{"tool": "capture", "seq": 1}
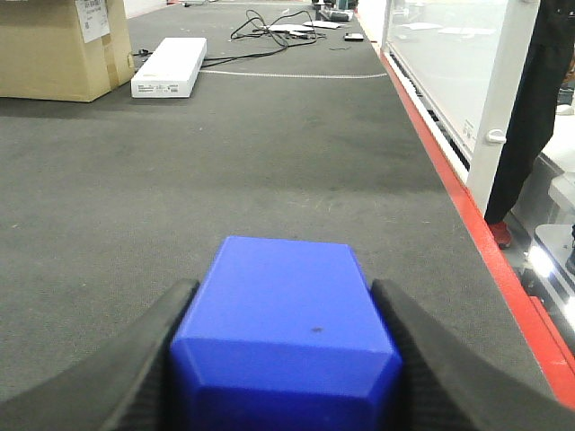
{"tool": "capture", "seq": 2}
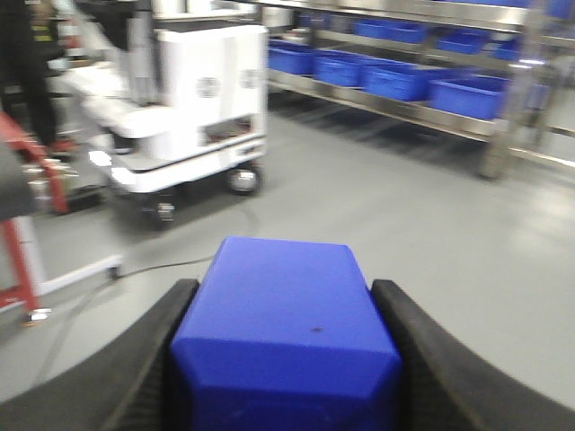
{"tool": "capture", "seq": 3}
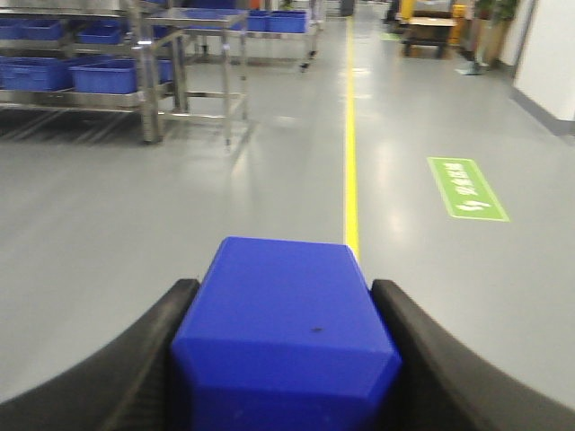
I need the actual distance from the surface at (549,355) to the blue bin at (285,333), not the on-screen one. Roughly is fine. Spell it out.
sixty-four inches
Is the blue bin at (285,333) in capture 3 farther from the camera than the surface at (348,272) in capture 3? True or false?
false
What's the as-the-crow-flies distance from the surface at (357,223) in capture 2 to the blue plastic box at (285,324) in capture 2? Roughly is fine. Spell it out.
eighty inches
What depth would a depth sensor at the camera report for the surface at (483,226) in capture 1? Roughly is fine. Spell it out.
twenty-four inches
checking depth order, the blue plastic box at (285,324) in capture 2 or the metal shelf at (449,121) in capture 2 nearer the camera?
the blue plastic box
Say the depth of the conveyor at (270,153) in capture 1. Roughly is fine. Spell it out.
thirty-three inches
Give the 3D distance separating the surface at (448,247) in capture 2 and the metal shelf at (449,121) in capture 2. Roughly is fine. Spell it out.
thirty-four inches
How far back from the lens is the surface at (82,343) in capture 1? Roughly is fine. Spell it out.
seventeen inches
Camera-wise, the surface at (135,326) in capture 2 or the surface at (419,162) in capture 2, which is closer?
the surface at (135,326) in capture 2
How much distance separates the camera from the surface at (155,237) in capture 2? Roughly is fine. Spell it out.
seventy-five inches
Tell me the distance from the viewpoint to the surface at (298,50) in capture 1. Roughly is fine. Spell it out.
sixty-five inches
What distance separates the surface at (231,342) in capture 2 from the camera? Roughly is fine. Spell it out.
four inches
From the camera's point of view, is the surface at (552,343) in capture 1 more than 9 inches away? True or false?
true
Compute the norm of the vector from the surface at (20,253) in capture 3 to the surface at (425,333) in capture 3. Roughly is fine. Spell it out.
eighty-one inches
